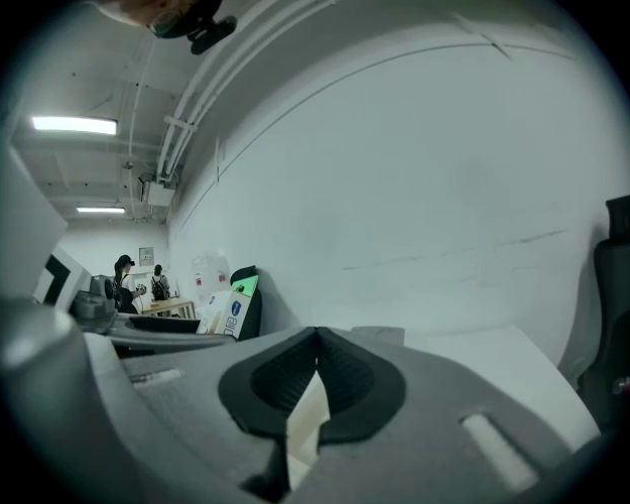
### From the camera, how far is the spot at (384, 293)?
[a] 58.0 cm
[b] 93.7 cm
[a]

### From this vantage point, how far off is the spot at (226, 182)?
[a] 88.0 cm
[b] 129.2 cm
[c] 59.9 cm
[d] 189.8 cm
[b]

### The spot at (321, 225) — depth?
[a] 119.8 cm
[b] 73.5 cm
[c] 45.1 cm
[b]

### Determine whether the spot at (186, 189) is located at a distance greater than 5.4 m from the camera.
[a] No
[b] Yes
[a]

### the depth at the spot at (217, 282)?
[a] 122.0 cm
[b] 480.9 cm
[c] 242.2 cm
[a]

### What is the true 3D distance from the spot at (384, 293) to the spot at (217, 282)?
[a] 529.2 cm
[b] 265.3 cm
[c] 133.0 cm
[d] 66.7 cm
[c]

